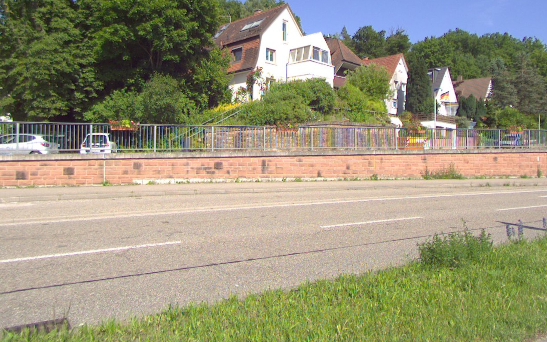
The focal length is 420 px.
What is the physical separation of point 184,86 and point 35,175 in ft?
54.6

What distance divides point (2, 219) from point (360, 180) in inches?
511

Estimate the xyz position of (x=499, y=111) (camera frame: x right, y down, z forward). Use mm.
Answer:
(33581, -8739, 66353)

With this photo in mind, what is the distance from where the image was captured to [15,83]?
28.0m

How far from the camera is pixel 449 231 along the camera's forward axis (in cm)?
815

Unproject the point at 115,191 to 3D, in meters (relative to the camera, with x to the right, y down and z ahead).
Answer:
(-4.61, 0.59, 12.00)

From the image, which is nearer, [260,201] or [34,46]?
[260,201]

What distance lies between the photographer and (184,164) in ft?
52.4

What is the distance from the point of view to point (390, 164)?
20.5m

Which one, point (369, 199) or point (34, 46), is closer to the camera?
point (369, 199)

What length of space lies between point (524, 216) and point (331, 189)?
5871 mm

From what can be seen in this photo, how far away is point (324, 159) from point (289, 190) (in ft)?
17.4

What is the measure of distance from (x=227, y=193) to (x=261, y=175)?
472 cm

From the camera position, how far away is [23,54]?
25337 mm

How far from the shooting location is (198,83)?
2900cm

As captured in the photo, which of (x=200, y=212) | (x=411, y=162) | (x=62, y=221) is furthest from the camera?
(x=411, y=162)

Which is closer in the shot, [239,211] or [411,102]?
[239,211]

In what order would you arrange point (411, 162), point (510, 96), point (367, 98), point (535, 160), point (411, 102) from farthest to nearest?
point (510, 96) → point (411, 102) → point (367, 98) → point (535, 160) → point (411, 162)

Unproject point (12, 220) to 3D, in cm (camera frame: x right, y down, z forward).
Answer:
(-511, 93, 792)

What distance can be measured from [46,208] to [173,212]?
115 inches

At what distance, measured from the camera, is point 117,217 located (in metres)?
8.57

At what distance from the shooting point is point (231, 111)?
27.6 meters

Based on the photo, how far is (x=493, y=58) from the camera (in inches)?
2937
